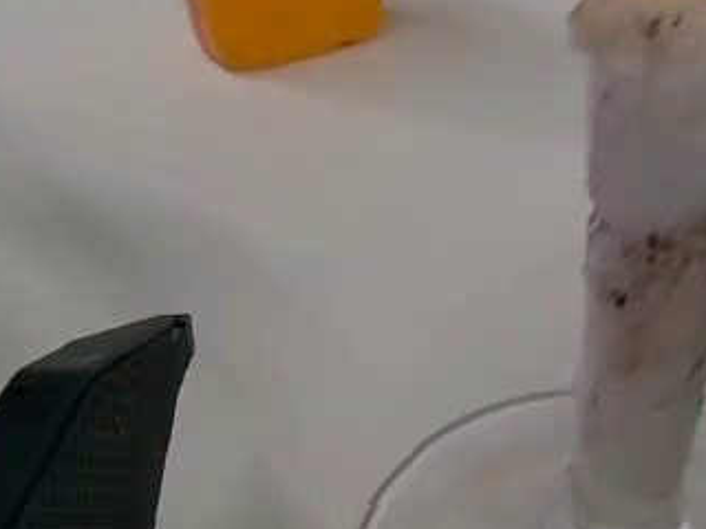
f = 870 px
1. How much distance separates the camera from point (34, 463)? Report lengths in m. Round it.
Around 0.07 metres
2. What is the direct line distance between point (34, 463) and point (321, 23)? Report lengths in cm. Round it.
Around 24 centimetres
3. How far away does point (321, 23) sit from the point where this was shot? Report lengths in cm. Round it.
Around 29 centimetres
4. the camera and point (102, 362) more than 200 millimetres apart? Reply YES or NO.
NO
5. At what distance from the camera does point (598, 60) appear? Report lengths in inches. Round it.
Around 3 inches
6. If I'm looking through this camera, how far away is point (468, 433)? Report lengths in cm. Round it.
Around 14 centimetres
